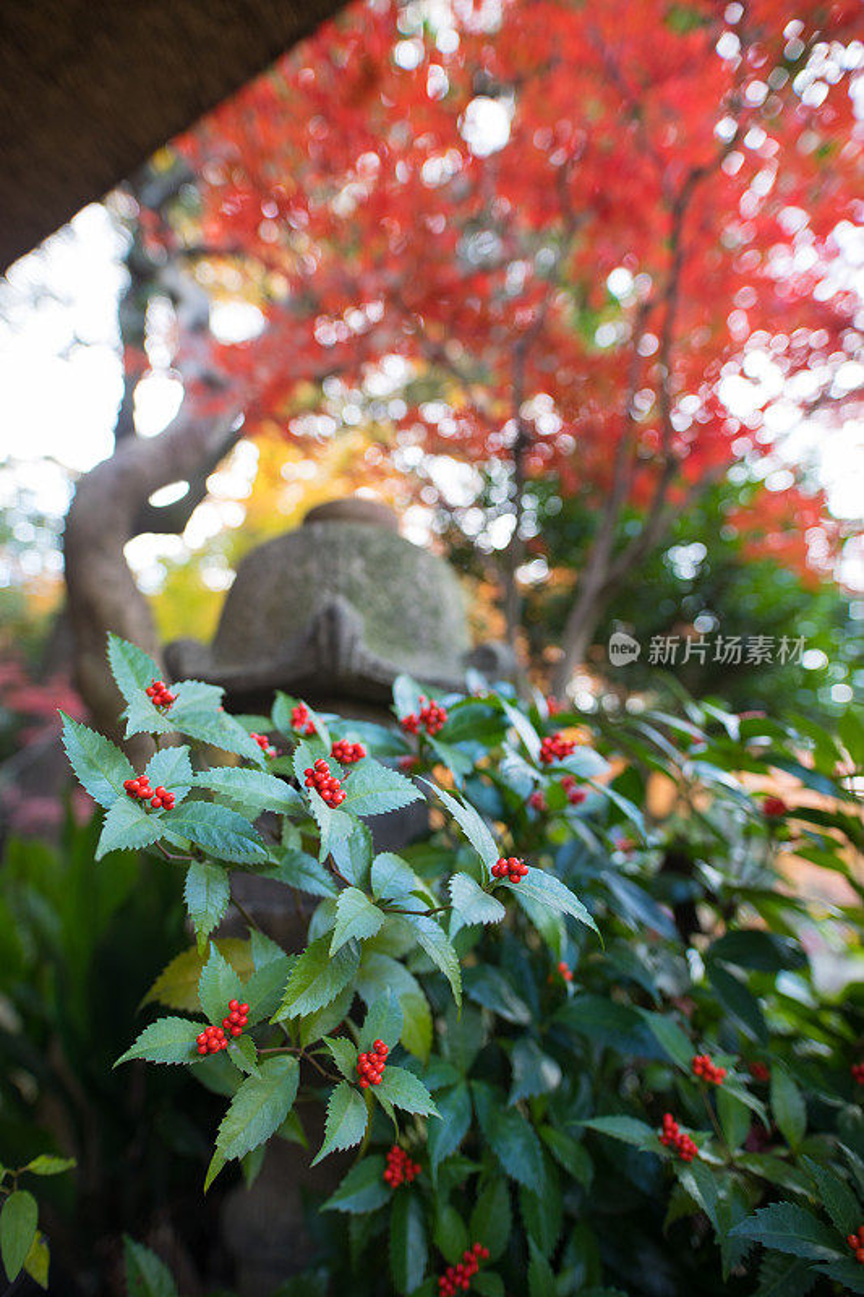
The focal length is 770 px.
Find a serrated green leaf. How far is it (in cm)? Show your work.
Pixel: (509, 1137)
Endpoints: (475, 1082), (542, 1190)
Span in the image = sqrt((542 - 475)^2 + (1190 - 1082)^2) = 127 px
Actual span: about 10.8 cm
Depth = focal length * actual span / span in the image = 770 * 10.8 / 127 = 65.5 cm
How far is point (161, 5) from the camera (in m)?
0.72
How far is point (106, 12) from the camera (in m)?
0.71
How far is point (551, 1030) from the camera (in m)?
0.73
